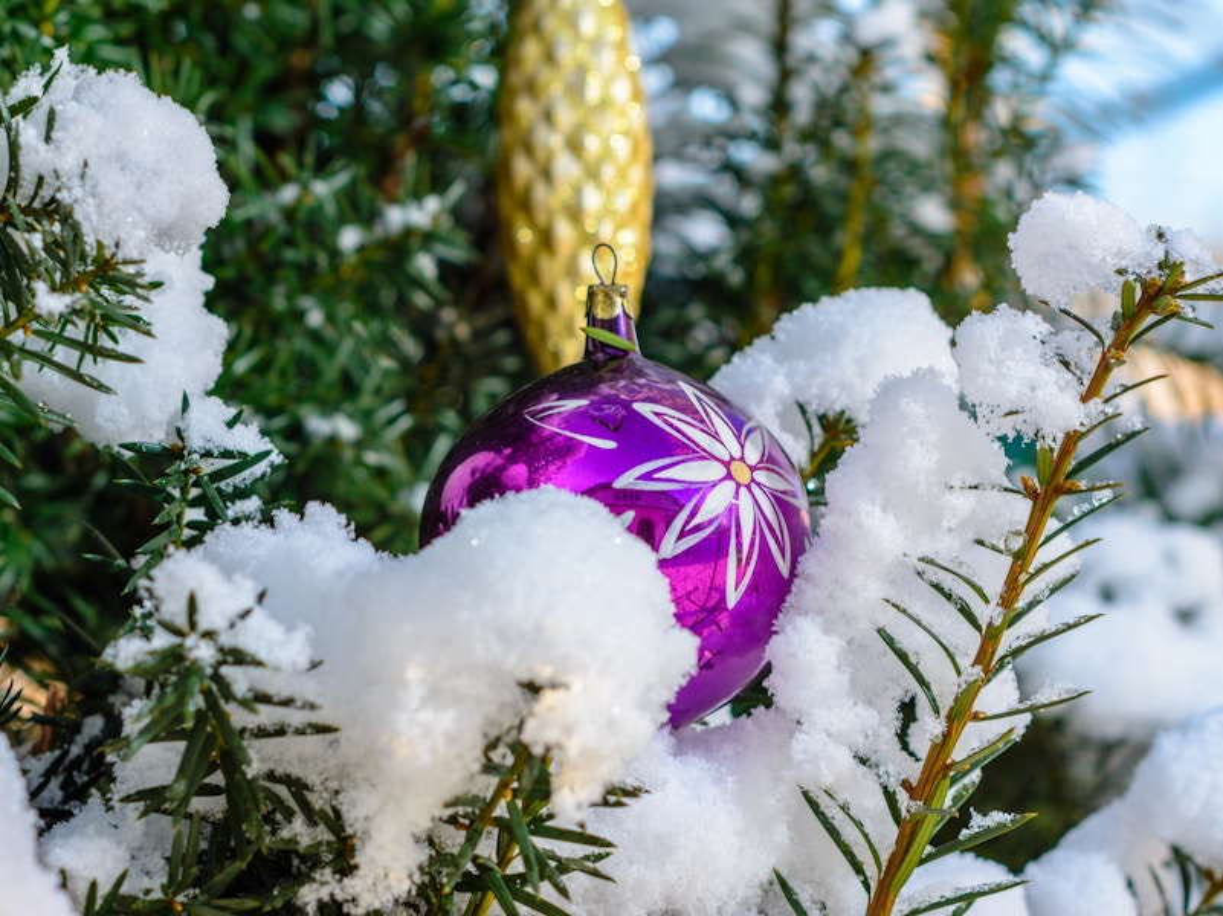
From the lens, the purple christmas ornament at (x=652, y=487) is about 10.8 inches away.
Seen from the camera, the spot at (x=509, y=539) lies at a depth of 9.4 inches.
Of the spot at (x=176, y=652) and the spot at (x=710, y=587), the one with the larger depth is the spot at (x=710, y=587).
In the real scene, the purple christmas ornament at (x=652, y=487) and the spot at (x=509, y=539) are separated by 1.7 inches, point to point.
The segment joining the spot at (x=176, y=652) and the spot at (x=580, y=597) has a length of 2.3 inches.
